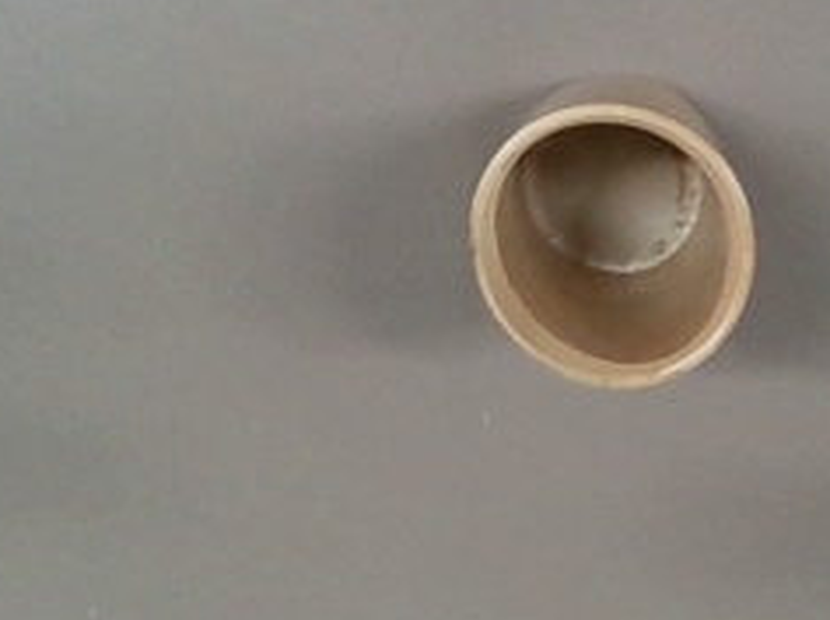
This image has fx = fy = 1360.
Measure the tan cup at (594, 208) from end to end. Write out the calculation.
Actual size ≈ 9.2 cm
Edge pixels: (539, 109), (685, 369)
Apparent size = √((685 - 539)² + (369 - 109)²) = 298 px
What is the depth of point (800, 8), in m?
0.483
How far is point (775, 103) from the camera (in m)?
0.491
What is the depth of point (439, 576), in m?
0.542
